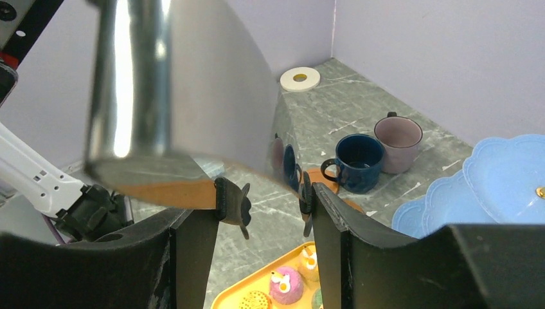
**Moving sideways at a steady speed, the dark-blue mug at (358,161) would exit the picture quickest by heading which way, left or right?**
Right.

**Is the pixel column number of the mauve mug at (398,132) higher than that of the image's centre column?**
Yes.

